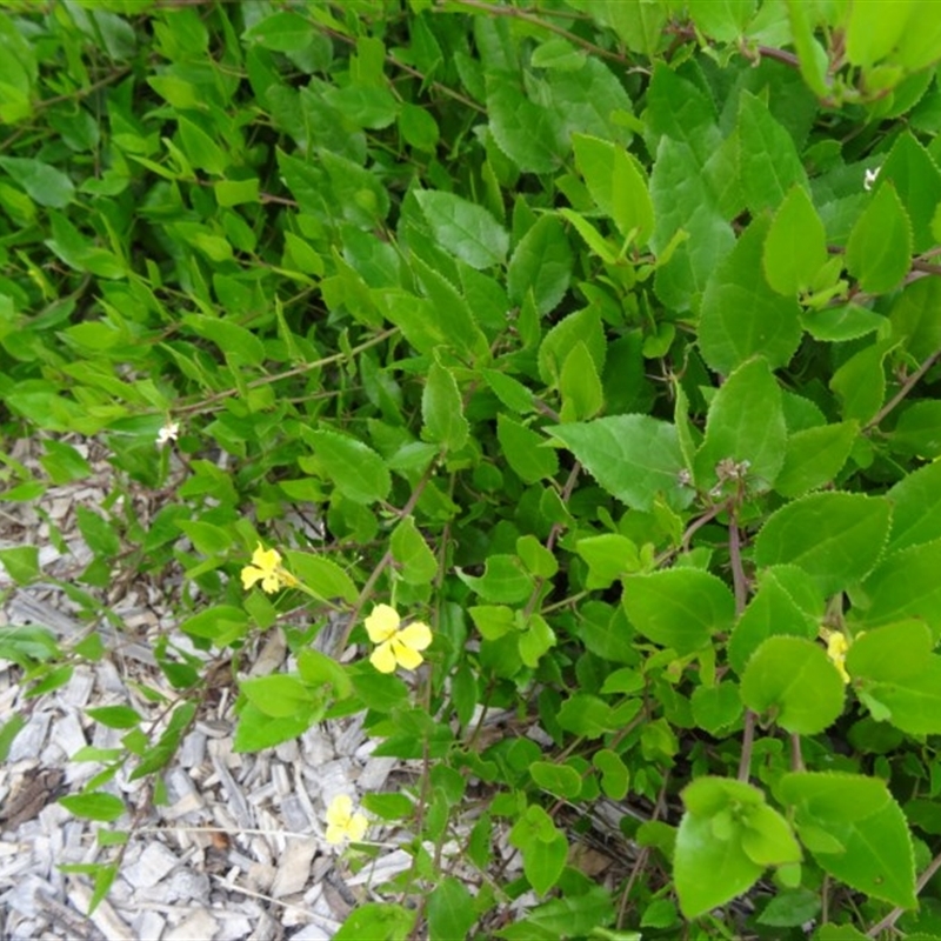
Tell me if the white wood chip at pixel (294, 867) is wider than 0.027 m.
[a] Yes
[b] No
b
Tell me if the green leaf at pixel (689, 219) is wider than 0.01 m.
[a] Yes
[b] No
a
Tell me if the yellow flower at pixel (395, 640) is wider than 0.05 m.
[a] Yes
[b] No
b
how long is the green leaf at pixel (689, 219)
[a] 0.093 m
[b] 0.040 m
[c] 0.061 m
c
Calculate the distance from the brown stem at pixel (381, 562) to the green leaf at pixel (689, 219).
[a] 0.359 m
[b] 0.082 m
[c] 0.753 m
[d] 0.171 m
d
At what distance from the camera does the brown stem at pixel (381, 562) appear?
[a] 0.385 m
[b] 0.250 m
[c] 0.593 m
c
